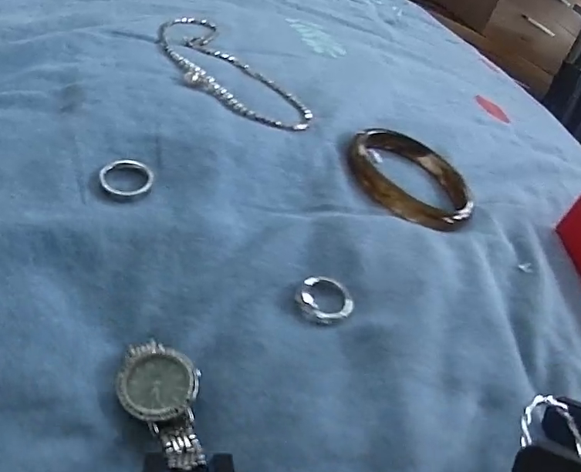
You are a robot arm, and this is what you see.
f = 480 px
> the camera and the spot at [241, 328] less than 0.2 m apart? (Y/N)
Y
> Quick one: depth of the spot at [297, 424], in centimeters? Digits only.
13.4
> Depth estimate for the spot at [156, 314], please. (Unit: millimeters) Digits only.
144
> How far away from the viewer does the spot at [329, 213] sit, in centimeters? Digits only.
20.9
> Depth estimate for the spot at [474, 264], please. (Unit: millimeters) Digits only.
221
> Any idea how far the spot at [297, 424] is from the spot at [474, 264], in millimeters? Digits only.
132
